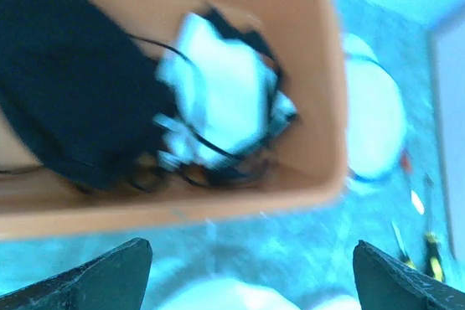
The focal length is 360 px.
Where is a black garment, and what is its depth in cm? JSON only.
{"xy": [82, 96], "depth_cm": 28.0}
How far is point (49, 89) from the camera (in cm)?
26.7
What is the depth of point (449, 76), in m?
0.594
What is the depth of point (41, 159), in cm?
28.0
